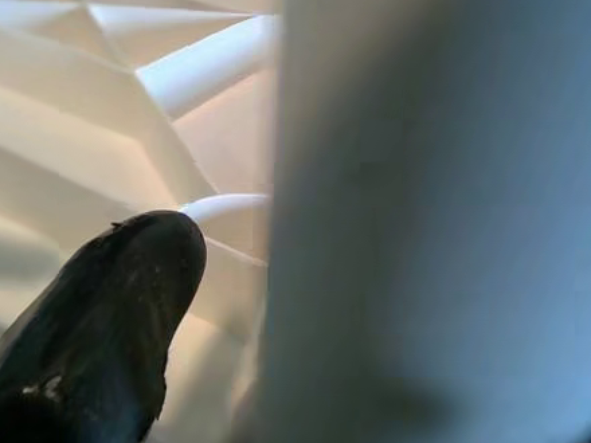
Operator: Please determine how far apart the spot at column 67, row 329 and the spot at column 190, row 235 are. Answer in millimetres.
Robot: roughly 32 millimetres
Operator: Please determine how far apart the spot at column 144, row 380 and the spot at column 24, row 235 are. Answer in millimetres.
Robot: roughly 107 millimetres
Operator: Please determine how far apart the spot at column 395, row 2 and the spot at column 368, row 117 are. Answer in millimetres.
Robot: roughly 9 millimetres
